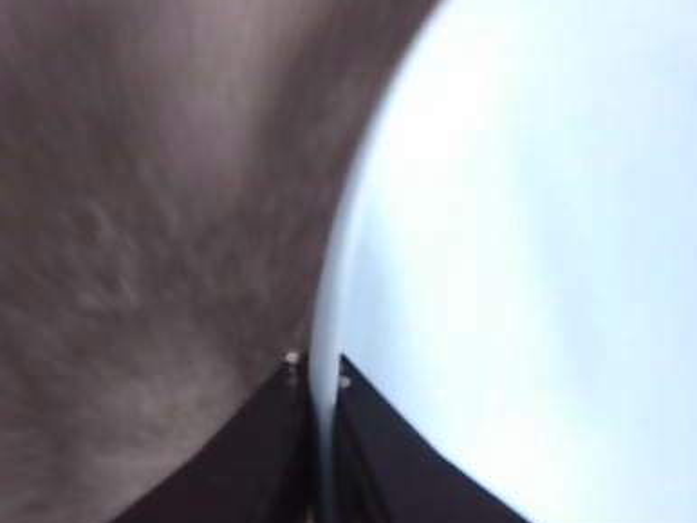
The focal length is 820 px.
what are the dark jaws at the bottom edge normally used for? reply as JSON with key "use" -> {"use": "gripping and holding objects"}
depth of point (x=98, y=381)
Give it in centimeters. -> 17.2 centimeters
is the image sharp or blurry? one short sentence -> The image is blurry, with little fine detail visible.
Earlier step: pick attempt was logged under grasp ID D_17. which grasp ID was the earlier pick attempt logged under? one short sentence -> The earlier pick attempt was logged under grasp ID D_17.
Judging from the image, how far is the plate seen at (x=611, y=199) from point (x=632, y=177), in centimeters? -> 0.8 centimeters
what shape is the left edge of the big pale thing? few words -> a smooth curved arc
